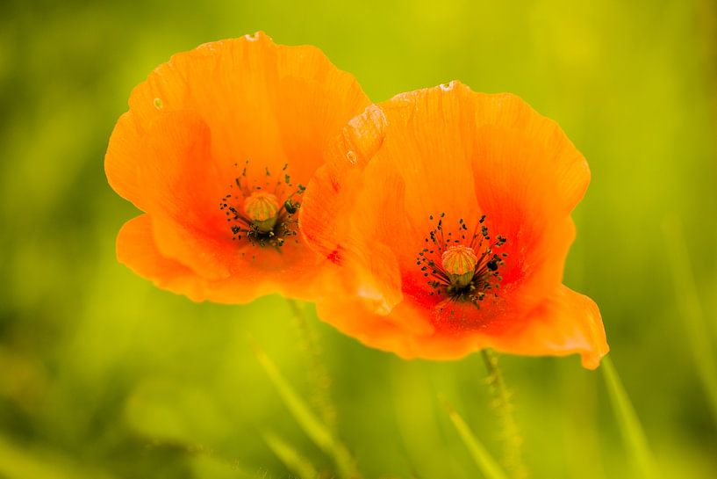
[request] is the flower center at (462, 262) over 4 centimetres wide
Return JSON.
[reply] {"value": false}
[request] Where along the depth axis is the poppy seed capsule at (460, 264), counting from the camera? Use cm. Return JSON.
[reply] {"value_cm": 30.3}
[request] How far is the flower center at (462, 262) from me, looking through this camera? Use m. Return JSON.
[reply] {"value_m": 0.303}
